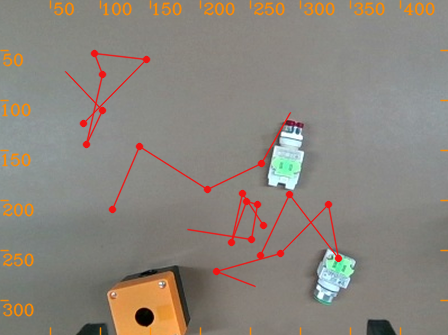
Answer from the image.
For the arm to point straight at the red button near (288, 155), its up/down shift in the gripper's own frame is 4.3 cm up.
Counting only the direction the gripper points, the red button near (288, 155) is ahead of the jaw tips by 37.5 cm.
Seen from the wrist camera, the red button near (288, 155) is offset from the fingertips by 3.5 cm to the right.
